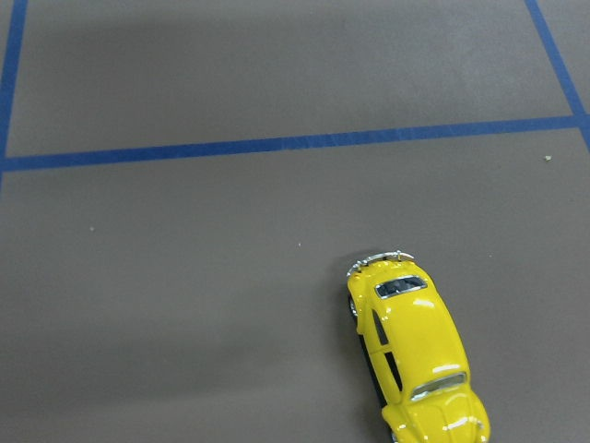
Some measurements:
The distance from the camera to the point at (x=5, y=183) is 26.3 centimetres.
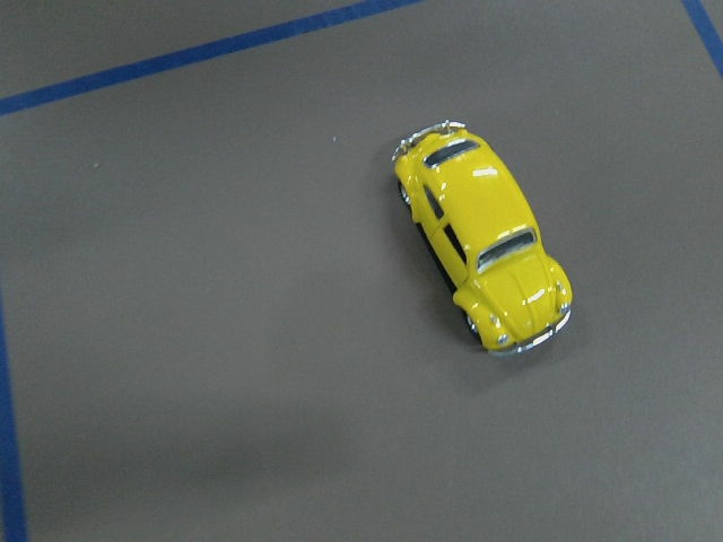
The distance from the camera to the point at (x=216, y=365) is 24.7 centimetres.
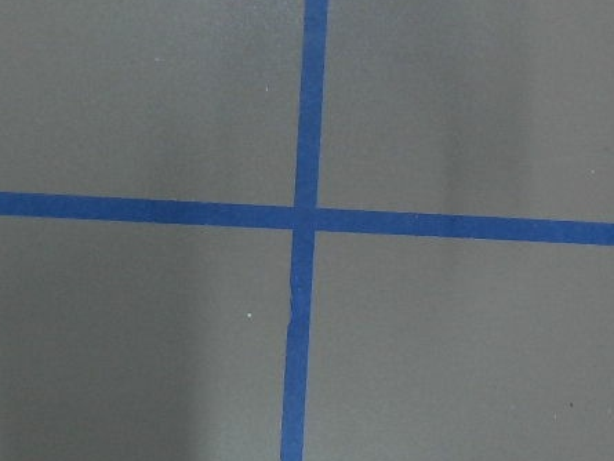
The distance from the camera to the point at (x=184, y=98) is 28.2 centimetres.
